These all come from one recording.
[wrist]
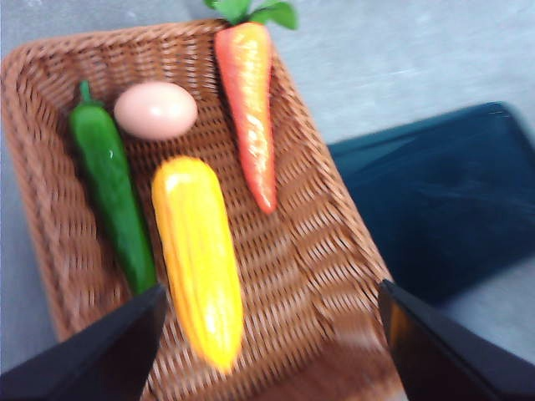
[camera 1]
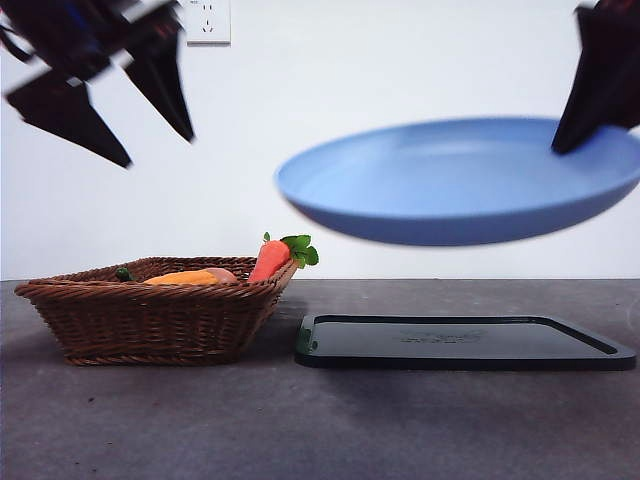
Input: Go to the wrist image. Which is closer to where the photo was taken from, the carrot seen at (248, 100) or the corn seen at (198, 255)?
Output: the corn
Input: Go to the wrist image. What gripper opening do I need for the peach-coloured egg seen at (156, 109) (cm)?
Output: approx. 4.3 centimeters
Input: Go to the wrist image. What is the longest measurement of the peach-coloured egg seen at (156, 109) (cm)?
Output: approx. 6.1 centimeters
